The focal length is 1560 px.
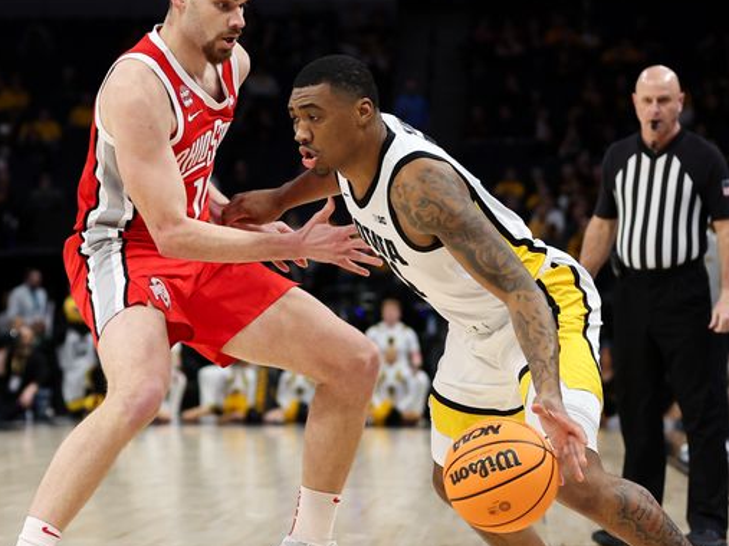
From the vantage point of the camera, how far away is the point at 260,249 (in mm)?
4141

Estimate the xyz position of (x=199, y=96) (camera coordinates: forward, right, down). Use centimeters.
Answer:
(449, -48, -51)

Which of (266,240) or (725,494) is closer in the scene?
(266,240)

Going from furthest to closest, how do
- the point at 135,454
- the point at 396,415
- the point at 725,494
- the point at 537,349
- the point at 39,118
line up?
the point at 39,118 → the point at 396,415 → the point at 135,454 → the point at 725,494 → the point at 537,349

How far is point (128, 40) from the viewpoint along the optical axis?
1028 inches

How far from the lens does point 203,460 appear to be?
1116 cm

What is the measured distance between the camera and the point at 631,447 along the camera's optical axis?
6.60 meters

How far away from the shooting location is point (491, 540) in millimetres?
4586

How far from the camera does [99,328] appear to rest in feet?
14.3

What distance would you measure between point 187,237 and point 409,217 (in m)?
0.61

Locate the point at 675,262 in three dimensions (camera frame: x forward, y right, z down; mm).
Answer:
(6470, 1274, -44)

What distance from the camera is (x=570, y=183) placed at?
67.6 feet

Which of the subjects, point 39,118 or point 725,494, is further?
point 39,118

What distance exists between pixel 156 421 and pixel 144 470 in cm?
614

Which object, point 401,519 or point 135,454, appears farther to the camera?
point 135,454

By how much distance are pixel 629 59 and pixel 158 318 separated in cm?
2099

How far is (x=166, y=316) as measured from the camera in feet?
14.5

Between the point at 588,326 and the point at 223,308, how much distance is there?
104 cm

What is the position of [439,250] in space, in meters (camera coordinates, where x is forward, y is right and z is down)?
(4.14, 0.20, -0.06)

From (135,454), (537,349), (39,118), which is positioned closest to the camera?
(537,349)

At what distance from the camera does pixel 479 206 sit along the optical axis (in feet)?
14.0

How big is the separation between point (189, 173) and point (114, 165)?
8.6 inches

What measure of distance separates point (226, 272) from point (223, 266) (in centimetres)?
2
